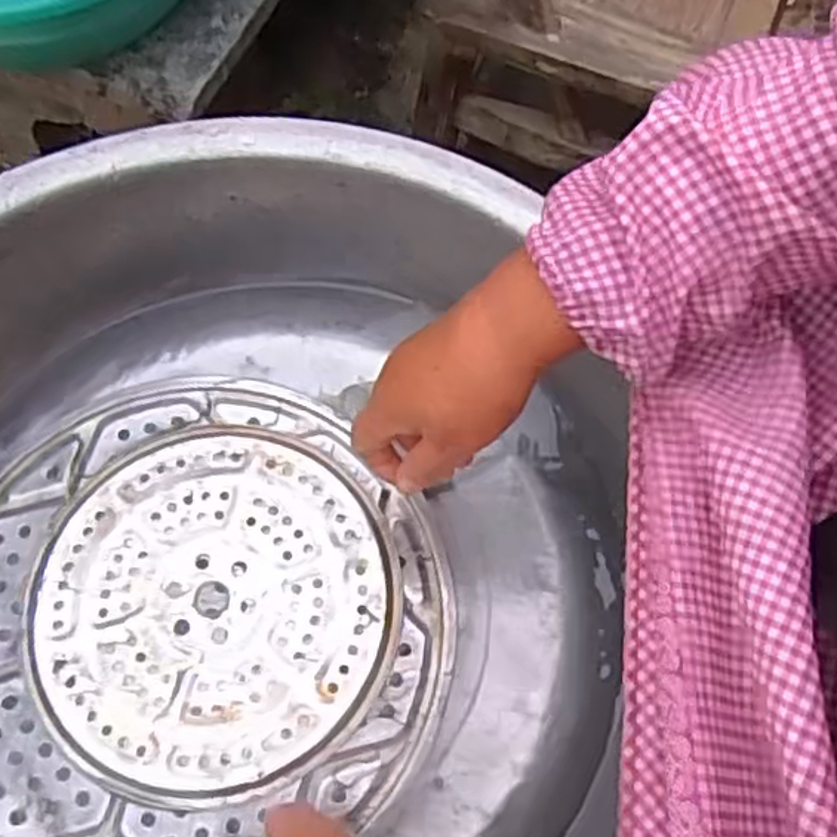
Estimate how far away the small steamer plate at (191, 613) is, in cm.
56.6
